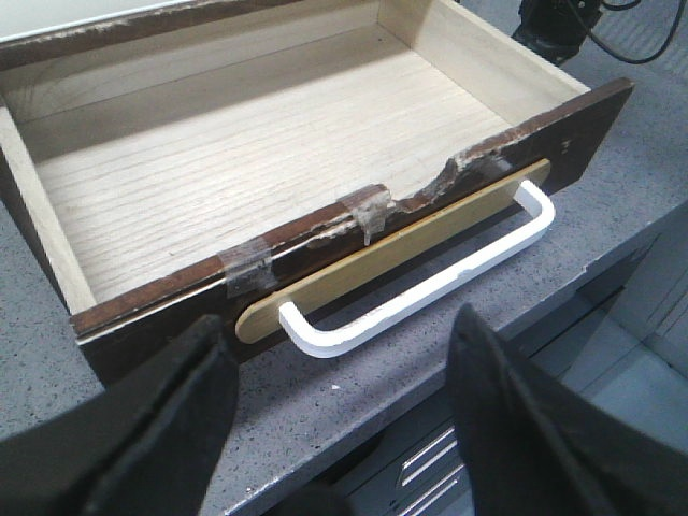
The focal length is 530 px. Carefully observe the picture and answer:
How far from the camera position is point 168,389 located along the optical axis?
0.281 ft

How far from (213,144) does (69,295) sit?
170mm

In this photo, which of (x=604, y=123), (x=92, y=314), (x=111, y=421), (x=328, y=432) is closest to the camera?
(x=111, y=421)

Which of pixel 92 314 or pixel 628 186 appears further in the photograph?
pixel 628 186

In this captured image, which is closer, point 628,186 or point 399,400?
point 399,400

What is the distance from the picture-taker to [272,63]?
1.390 ft

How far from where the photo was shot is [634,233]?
470 millimetres

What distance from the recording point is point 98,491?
0.065 metres

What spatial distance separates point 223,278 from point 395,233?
8.8 centimetres

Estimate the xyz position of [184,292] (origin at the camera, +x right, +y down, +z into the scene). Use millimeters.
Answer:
(-59, 22, 195)

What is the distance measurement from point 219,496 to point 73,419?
0.917ft

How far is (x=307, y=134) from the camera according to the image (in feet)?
1.206

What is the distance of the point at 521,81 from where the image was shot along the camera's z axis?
0.365 metres

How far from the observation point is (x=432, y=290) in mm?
243

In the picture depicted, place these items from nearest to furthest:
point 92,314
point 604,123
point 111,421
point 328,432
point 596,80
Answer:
point 111,421 < point 92,314 < point 604,123 < point 328,432 < point 596,80

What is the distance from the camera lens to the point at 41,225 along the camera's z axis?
23.4 cm

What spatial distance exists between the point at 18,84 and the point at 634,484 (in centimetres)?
38.8

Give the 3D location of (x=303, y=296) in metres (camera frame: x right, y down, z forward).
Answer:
(-0.019, 0.028, 0.237)

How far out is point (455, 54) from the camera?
1.335 feet

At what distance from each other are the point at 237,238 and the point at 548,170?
7.25 inches

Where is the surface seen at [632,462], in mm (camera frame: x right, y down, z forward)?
(36, 28, 66)

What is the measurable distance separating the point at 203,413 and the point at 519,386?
2.19 inches
